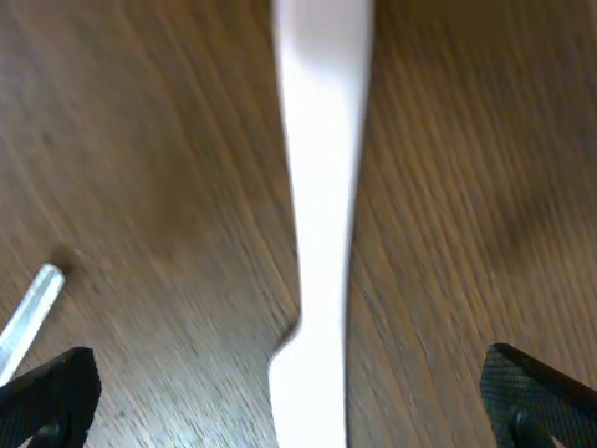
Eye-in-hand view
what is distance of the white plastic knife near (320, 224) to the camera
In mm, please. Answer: 114 millimetres
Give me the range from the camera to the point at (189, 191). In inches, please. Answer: 4.5 inches
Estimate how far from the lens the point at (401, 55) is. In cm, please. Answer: 10.5 centimetres
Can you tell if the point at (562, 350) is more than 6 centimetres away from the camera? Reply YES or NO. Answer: YES
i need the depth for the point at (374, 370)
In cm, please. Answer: 12.5 centimetres
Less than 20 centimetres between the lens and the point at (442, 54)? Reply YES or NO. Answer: YES
